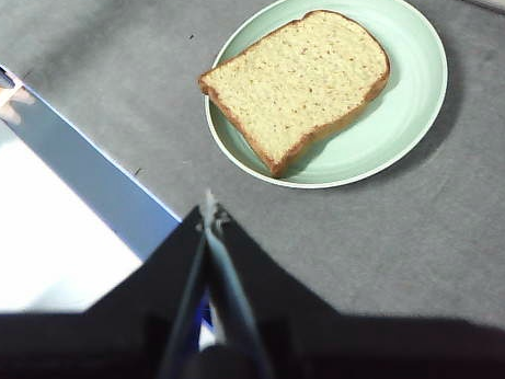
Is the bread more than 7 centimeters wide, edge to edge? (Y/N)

Y.

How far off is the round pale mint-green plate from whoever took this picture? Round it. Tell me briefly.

Roughly 39 centimeters.

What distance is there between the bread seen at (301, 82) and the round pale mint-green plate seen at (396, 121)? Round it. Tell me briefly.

Looks like 8 centimeters.

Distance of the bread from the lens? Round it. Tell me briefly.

Approximately 41 centimeters.

